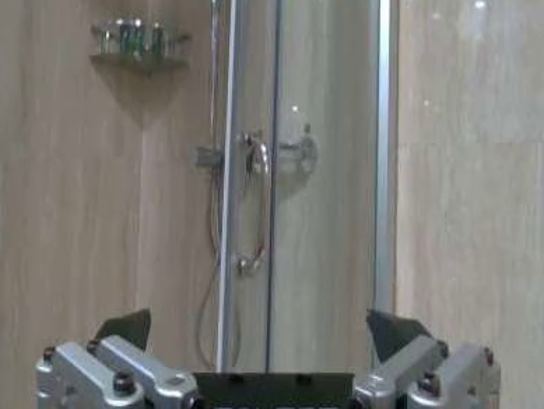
**Question:** Range to pixel [392, 3]?
**Answer:** Roughly 929 millimeters.

**Question:** What is the distance between the camera and pixel [327, 278]?
**Answer:** Its depth is about 1105 millimeters.

**Question:** For this image, determine the depth of pixel [505, 229].
**Answer:** It's 868 millimeters away.

**Question:** I need to know: is pixel [277, 300] nearer the camera than pixel [202, 48] is?
**Answer:** Yes

**Question:** Checking: how far is pixel [490, 175] from my camera right now?
**Answer:** The camera is 884 millimeters from pixel [490, 175].

**Question:** So how far away from us is pixel [320, 227] in this picture?
**Answer:** The depth is 1118 millimeters.

